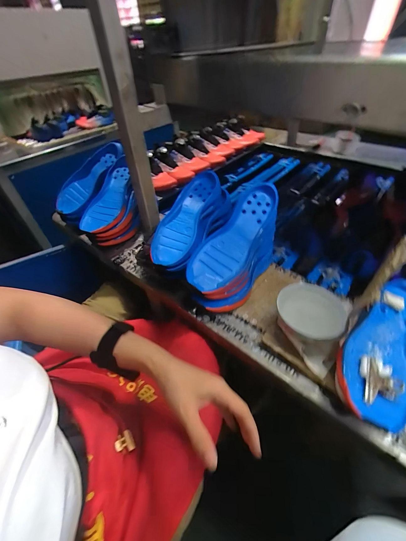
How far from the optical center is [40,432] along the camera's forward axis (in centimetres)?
19.4

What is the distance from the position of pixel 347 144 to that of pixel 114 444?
129.0 cm

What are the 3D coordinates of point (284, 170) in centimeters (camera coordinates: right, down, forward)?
(36.7, -44.7, 107.1)

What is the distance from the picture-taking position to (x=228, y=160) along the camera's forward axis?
1085 millimetres

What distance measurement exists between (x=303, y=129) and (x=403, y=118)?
108.3cm

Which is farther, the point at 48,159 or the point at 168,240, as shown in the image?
the point at 48,159

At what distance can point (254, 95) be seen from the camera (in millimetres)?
463

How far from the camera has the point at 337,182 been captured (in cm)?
95.4

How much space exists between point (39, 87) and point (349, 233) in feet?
6.55

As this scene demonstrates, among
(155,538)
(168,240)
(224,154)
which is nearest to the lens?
(155,538)

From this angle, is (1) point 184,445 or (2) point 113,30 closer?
(1) point 184,445

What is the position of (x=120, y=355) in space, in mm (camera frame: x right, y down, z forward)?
(-105, 110, 307)

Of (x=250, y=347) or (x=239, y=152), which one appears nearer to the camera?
(x=250, y=347)

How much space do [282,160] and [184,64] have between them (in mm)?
782

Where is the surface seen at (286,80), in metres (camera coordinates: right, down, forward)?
(0.146, -0.333, 0.418)

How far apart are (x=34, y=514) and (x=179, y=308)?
38.4 centimetres

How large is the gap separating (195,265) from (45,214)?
1627 millimetres

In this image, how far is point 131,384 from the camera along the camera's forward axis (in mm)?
510

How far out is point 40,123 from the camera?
64.76 inches

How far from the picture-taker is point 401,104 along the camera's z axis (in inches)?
12.79

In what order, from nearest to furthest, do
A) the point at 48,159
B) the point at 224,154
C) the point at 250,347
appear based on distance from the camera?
the point at 250,347 < the point at 224,154 < the point at 48,159

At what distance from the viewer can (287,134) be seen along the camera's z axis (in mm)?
1301

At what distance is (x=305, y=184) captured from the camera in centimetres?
97.6
